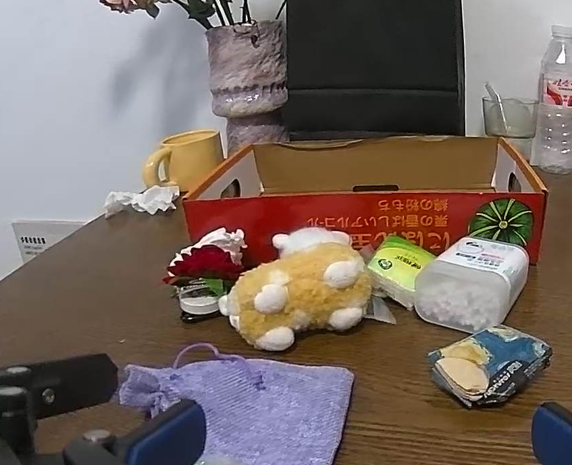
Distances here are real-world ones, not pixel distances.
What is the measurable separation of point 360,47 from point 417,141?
0.183 meters

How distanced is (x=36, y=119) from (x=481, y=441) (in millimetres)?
1284

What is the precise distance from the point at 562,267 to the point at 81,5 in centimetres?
108.9

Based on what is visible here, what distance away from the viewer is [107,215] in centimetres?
71.5

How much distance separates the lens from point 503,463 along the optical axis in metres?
0.228

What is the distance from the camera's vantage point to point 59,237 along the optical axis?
1.300 metres

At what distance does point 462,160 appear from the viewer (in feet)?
1.901

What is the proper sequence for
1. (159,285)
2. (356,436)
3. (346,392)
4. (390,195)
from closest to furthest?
(356,436) < (346,392) < (390,195) < (159,285)

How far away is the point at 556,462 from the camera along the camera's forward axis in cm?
10.1

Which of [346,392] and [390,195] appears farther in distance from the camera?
[390,195]

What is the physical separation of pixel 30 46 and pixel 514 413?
1303 millimetres

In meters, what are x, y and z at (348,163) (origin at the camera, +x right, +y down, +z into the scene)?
(0.076, -0.086, 0.618)

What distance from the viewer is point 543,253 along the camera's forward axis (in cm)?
44.6

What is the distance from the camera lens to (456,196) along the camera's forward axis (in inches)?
16.41

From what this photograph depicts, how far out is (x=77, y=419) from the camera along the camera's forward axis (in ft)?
1.025

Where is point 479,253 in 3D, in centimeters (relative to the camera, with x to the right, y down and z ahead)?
(14.8, 1.5, 36.6)

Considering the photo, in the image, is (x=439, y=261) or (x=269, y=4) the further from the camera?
(x=269, y=4)

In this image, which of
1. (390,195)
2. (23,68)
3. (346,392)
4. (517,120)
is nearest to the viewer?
(346,392)

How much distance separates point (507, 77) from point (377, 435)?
648 mm

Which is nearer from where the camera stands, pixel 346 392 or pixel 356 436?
pixel 356 436

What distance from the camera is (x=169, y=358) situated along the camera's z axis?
0.366 m

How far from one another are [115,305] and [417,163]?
0.380m

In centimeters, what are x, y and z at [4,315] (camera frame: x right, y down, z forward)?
(-30.6, 7.8, 47.4)
